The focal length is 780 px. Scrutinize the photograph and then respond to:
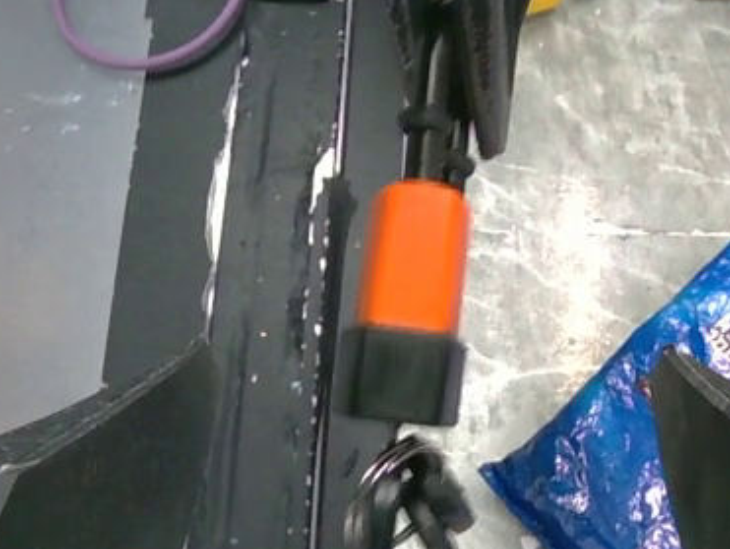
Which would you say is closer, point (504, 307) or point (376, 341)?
point (376, 341)

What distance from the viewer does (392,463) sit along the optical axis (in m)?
0.14

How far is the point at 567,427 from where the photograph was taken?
0.37 metres

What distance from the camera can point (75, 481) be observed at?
101mm

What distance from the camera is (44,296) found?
1.472 feet

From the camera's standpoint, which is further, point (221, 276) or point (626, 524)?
point (221, 276)

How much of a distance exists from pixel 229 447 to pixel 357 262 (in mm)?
122

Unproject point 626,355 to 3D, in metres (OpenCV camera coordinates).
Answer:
(0.134, 0.041, 0.384)

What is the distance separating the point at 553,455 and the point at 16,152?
352 millimetres

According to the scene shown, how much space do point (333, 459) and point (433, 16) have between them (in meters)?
0.30

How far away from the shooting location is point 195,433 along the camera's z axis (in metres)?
0.14

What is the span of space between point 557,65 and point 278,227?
0.20m

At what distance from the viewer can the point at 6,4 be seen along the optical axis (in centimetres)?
51.2

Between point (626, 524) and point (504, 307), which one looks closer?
point (626, 524)

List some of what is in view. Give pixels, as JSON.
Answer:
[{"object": "key", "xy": [429, 538]}]

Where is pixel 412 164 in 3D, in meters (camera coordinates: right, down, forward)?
(0.009, -0.020, 0.140)

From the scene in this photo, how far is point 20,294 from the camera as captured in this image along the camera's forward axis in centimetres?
45.1

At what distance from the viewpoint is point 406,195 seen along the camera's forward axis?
0.438 ft
